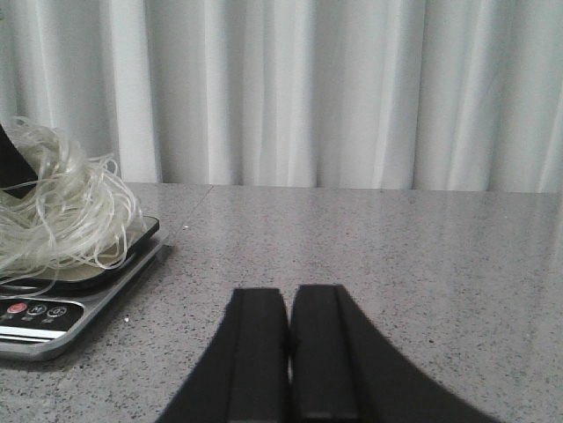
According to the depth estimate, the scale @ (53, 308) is 12 in from the camera.
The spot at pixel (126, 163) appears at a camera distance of 30 in.
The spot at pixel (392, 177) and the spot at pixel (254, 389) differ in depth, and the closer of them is the spot at pixel (254, 389).
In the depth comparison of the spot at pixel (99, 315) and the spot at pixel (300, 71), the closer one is the spot at pixel (99, 315).
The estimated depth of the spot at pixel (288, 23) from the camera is 27 in.
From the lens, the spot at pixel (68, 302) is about 13 in away.
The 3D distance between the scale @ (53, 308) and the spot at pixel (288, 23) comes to 21 in.
